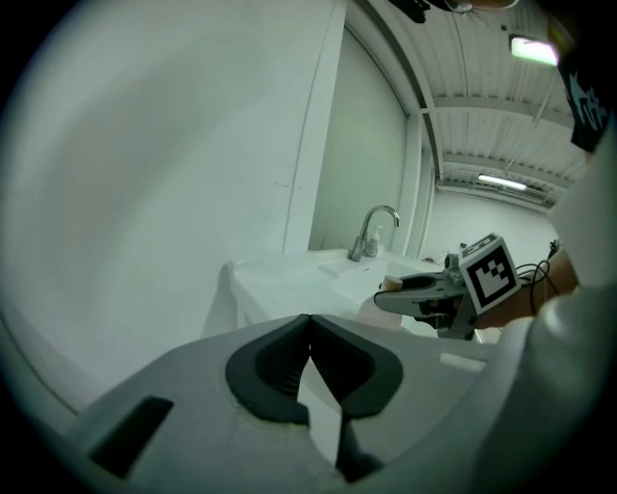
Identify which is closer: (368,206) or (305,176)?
(305,176)

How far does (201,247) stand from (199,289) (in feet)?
0.35

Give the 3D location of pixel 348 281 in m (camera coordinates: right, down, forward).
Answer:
(0.139, 0.127, 0.501)

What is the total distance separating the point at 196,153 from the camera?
0.22m

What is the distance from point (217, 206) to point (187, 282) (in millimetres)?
186

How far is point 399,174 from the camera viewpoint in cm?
145.2

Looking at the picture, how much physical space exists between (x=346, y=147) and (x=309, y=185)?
1.680 feet

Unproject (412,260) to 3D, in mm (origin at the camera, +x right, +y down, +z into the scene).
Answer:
(689, 103, 856)

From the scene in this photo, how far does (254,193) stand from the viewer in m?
0.33

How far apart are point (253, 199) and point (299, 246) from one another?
204 millimetres

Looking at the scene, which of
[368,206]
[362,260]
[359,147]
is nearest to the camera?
[362,260]

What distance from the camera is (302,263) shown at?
439 mm

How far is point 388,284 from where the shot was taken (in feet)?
0.68

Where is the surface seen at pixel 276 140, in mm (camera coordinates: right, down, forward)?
(-84, -266, 317)

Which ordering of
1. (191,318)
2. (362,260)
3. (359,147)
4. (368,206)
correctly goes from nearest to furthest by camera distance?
(191,318)
(362,260)
(359,147)
(368,206)

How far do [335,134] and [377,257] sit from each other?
705mm

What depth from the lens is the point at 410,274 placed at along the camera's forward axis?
711 millimetres

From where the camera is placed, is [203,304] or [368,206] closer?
[203,304]

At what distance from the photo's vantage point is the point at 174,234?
0.24 meters

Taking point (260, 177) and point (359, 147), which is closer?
point (260, 177)

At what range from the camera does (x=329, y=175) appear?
677 mm

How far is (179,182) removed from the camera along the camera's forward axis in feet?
0.71

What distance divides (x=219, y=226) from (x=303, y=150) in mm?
304
